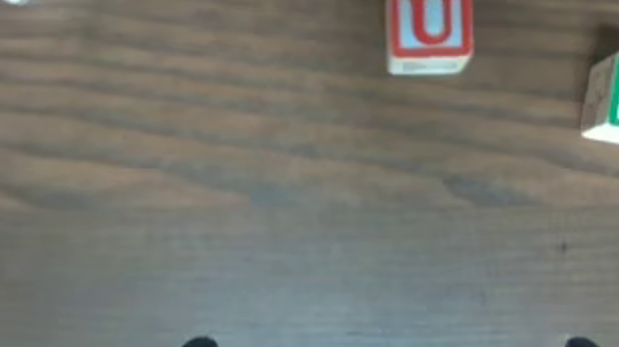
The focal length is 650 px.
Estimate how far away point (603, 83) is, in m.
0.249
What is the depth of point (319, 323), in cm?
25.8
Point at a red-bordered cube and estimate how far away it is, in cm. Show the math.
Location: (429, 3)
Endpoints: (387, 27), (471, 27)
Span in pixels = 471 − 387 = 84 px
True span ≈ 3.1 cm
Distance = focal length × true span ÷ span in pixels = 650 × 3.1 ÷ 84 = 24.0 cm
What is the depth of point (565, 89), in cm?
26.8
